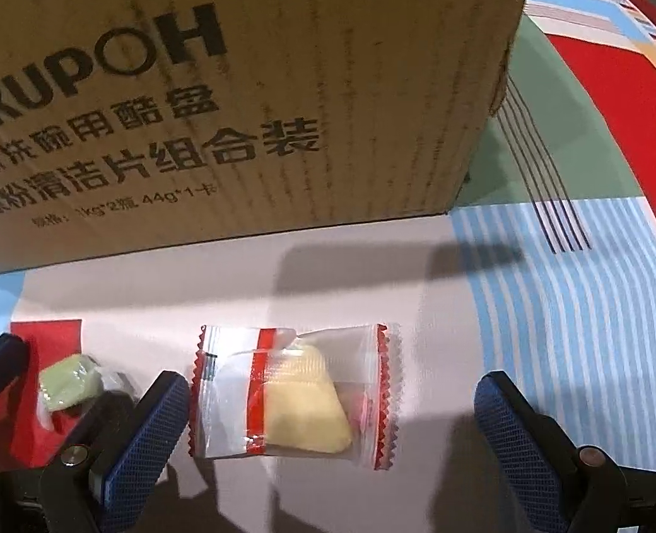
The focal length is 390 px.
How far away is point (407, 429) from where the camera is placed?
0.11 m

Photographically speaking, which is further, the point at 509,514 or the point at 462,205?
the point at 462,205

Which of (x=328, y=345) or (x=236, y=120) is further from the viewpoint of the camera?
(x=328, y=345)

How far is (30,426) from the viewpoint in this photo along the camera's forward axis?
112 millimetres

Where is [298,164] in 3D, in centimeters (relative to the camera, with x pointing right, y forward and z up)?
(-0.8, 10.1, 2.7)

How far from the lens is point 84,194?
0.10 m

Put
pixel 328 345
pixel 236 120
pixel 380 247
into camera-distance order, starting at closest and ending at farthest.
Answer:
pixel 236 120
pixel 328 345
pixel 380 247

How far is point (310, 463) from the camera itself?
0.11 metres

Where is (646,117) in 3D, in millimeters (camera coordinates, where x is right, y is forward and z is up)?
(187, 159, 87)

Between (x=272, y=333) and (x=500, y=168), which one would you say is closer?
(x=272, y=333)

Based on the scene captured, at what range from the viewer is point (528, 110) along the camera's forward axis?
0.16 m

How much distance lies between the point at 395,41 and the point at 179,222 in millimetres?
89

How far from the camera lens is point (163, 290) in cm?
13.2

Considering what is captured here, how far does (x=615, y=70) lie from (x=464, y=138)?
0.638 ft

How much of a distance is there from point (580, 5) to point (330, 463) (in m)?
0.36

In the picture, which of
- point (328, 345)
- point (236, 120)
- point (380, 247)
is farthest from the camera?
point (380, 247)

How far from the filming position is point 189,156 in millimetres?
91

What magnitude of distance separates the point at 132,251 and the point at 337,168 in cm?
8.8

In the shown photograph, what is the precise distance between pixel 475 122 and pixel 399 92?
0.95 inches

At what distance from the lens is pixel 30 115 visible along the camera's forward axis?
0.07m

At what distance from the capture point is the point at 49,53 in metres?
0.05

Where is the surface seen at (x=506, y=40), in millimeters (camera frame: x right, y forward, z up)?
(37, 65, 47)

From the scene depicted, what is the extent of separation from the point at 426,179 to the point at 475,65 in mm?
45
